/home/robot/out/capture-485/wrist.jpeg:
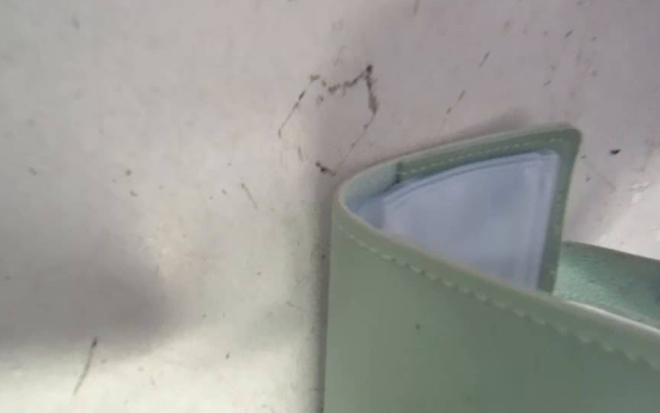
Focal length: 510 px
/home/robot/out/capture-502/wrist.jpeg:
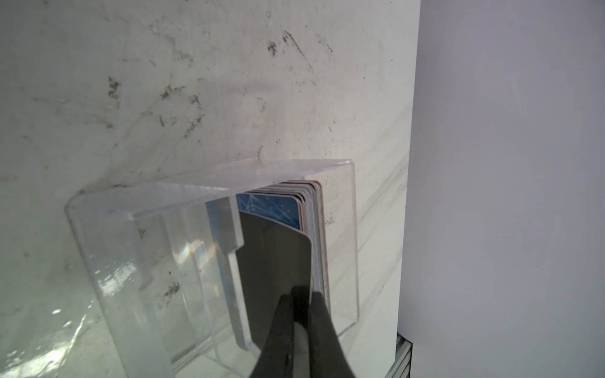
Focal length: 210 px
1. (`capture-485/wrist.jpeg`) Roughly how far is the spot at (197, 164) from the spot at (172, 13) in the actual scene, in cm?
2.5cm
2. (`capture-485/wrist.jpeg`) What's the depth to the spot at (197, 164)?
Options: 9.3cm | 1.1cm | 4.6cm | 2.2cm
9.3cm
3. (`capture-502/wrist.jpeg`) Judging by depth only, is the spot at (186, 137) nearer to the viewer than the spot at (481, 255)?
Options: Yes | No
Yes
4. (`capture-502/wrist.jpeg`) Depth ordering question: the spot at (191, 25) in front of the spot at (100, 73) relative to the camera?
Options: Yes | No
No
